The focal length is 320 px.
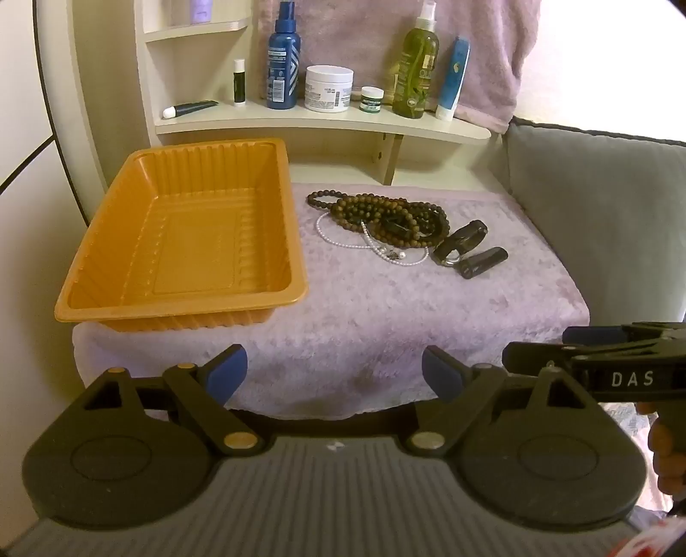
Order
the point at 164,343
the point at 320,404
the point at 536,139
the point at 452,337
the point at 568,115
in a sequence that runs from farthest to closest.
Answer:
the point at 568,115 > the point at 536,139 > the point at 320,404 > the point at 452,337 > the point at 164,343

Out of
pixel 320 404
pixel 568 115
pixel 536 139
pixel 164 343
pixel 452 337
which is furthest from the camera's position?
pixel 568 115

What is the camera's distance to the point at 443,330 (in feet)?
0.957

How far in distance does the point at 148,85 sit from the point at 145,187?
5.32 inches

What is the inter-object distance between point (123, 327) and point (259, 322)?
0.414 feet

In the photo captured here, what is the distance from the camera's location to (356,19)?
32.2 centimetres

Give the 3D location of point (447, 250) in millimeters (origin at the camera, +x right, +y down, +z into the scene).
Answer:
(126, -30, 344)

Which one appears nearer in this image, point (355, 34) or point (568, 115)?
point (355, 34)

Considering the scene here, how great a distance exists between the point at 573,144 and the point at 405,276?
0.348 m

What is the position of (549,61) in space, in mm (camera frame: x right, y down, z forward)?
(406, -409, 396)

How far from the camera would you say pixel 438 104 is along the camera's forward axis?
0.419 meters

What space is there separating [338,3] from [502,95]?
0.302 m

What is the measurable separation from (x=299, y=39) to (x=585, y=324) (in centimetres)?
52.6

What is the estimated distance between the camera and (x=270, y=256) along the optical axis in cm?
30.9

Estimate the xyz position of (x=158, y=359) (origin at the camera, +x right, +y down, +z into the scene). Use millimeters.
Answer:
(-164, 76, 255)

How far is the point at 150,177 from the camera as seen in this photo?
13.96 inches

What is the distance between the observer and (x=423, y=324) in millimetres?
293

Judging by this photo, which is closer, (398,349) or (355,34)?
(398,349)

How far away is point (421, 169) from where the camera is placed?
506 millimetres

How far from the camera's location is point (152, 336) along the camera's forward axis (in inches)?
9.73

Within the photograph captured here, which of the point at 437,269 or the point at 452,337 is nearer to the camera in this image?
the point at 452,337

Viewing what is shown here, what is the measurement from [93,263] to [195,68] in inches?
12.47

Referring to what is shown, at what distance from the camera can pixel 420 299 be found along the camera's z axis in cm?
31.3
